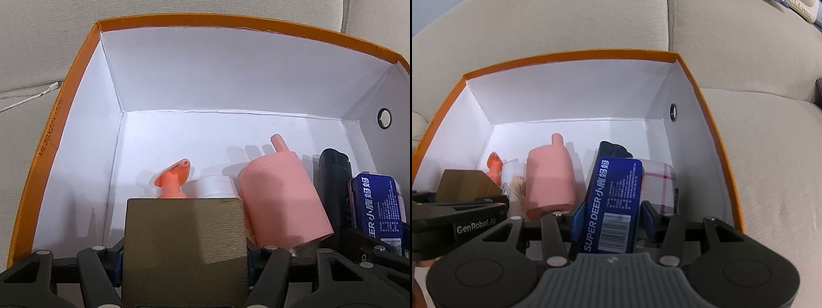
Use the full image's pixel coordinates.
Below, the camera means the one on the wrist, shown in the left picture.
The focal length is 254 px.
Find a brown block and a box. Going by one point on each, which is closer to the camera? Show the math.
Brown block: at (183, 245), depth ≈ 10.9 cm
Box: at (74, 109), depth ≈ 14.6 cm
Compare the depths: 10.9 < 14.6
Closer: brown block
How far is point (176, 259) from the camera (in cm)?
10.6
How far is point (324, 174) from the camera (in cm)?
19.8
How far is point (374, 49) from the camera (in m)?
0.162
